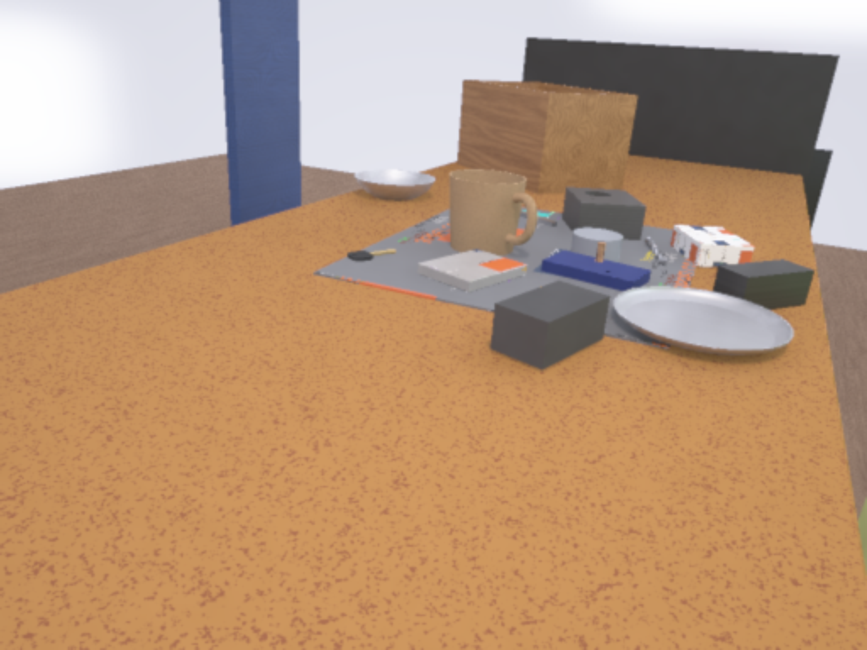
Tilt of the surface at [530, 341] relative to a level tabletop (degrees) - 90°
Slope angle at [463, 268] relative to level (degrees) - 1°
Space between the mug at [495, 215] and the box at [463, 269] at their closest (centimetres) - 1.0cm
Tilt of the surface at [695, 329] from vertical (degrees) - 90°
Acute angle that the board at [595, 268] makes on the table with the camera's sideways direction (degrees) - 35°
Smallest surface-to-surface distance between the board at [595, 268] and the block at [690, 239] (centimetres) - 9.3cm
